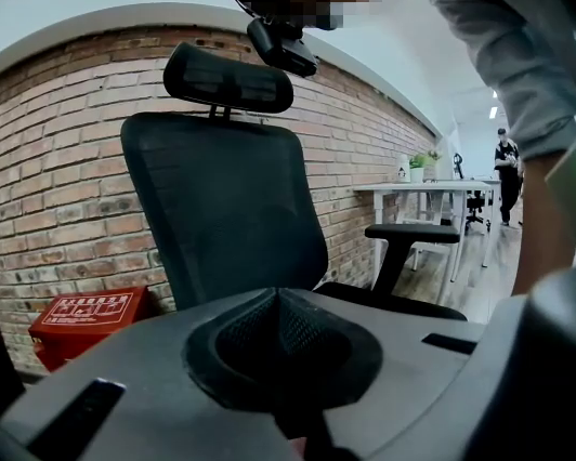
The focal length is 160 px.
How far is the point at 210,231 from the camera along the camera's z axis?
36.5 cm

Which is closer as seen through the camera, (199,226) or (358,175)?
(199,226)

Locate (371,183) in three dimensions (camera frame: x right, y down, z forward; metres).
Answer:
(0.641, -0.341, 1.132)

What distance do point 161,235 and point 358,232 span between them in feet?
3.581

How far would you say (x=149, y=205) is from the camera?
0.914 ft

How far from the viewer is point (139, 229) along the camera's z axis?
428 mm

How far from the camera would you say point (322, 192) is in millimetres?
855

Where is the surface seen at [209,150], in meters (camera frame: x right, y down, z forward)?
(-0.210, -0.210, 0.372)

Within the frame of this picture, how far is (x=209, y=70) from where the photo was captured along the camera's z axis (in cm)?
28.8

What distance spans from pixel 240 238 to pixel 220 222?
0.221 feet

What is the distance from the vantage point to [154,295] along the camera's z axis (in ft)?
1.552

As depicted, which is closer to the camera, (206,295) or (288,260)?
(206,295)

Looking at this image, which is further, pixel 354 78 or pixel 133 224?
pixel 354 78

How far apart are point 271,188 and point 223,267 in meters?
0.268

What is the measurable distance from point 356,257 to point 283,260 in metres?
0.798

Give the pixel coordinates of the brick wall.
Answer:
[26, 174]

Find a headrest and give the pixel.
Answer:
(230, 78)

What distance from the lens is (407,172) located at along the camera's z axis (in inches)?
48.52

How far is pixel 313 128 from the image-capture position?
775 mm
